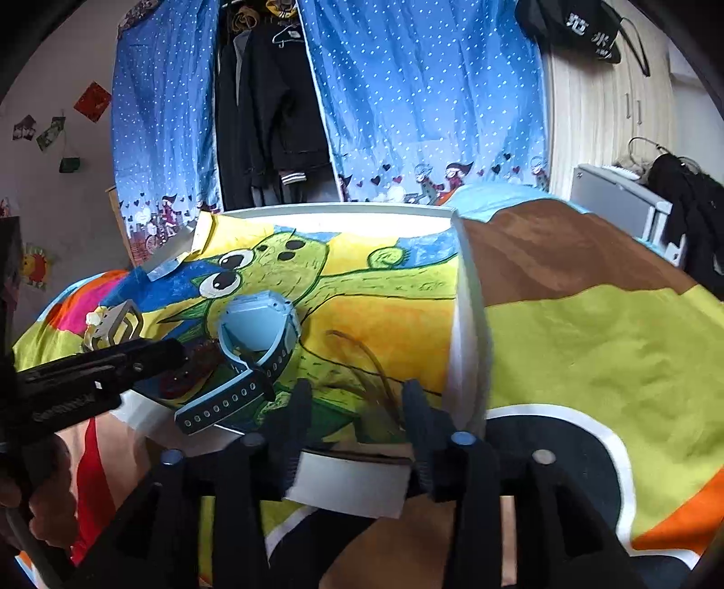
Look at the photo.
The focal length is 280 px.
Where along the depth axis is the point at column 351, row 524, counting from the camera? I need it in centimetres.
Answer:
That's 11.7 centimetres.
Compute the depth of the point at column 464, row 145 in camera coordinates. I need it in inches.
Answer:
Close to 24.0 inches.
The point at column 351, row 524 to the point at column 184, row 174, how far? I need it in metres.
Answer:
About 1.086 metres, straight-line.
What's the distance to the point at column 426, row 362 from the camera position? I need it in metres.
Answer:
The depth is 0.181 metres.
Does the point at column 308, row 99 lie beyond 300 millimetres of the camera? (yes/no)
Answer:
Yes.
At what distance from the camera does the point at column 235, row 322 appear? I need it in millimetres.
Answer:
Roughly 175 millimetres from the viewpoint.
